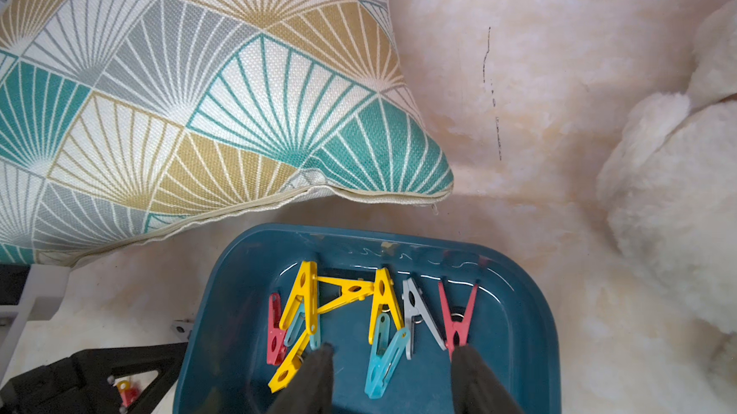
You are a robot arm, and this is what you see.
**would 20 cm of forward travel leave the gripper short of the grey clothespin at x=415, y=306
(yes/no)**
no

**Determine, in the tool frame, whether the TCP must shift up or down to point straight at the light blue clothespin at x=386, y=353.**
down

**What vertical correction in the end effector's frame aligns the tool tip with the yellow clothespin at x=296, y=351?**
down by 12.4 cm

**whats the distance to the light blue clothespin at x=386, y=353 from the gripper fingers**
13.9 cm

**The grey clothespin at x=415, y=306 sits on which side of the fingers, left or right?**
right

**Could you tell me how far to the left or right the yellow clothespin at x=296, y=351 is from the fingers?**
left by 8.0 cm

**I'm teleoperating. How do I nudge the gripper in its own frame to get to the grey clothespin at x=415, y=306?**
right by 2.1 cm, then down by 8.1 cm, then forward by 11.1 cm

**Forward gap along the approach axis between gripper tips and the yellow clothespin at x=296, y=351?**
10.5 cm

